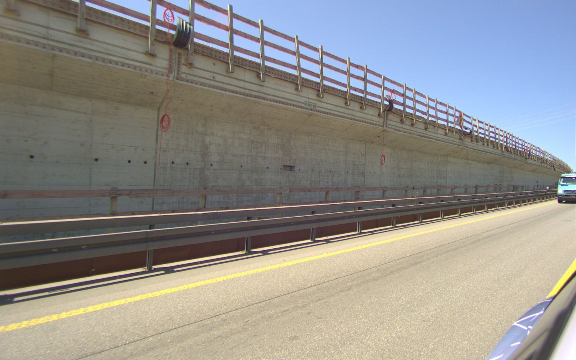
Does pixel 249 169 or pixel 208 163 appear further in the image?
pixel 249 169

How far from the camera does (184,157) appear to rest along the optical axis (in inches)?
347

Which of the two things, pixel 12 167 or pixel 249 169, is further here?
pixel 249 169

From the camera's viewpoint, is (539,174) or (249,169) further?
(539,174)

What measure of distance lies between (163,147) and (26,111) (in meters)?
2.97

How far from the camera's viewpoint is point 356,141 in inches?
559

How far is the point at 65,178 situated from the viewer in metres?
7.00

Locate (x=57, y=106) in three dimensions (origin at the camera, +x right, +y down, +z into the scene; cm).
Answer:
(-525, -156, 690)

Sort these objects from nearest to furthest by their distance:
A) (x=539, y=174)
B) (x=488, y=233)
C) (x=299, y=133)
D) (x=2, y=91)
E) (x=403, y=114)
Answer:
(x=2, y=91)
(x=488, y=233)
(x=299, y=133)
(x=403, y=114)
(x=539, y=174)

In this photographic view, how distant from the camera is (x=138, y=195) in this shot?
21.5 ft

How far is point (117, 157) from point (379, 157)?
1209cm

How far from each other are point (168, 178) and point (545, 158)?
49.4 m

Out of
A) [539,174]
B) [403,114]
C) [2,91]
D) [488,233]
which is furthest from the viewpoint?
[539,174]

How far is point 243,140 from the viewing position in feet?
33.3

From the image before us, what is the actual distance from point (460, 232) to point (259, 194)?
6388 millimetres

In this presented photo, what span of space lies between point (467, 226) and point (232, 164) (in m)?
8.07

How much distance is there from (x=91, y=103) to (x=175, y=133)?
2131mm

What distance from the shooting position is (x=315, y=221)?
7238 millimetres

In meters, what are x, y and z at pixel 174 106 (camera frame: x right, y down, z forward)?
(-3.11, -1.91, 8.43)

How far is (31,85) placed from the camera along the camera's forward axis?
654 cm

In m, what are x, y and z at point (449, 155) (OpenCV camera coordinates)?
(11.83, -1.45, 21.26)

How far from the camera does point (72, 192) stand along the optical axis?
583 cm

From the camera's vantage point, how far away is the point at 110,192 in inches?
246
